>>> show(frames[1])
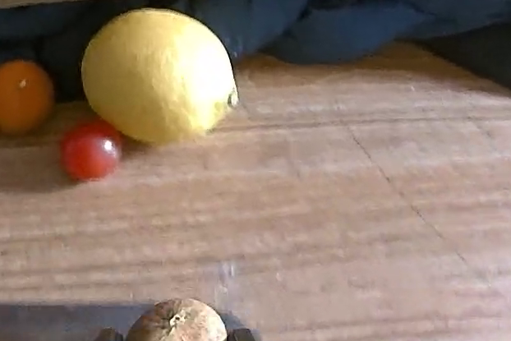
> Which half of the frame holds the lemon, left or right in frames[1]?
Left
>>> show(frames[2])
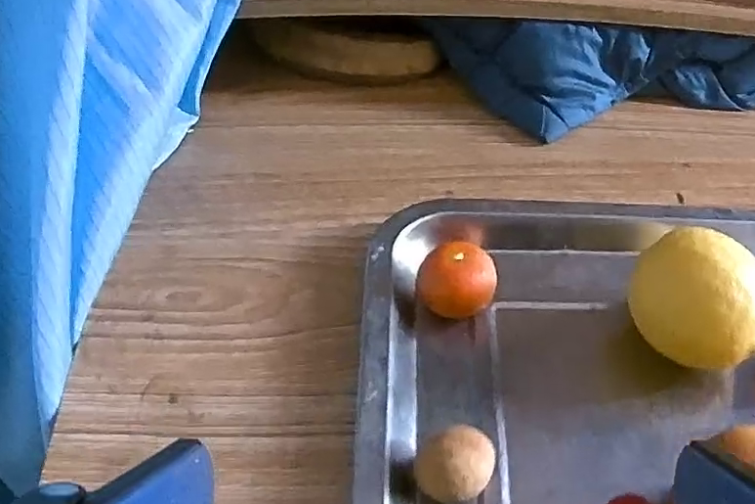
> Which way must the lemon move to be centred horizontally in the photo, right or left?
Left
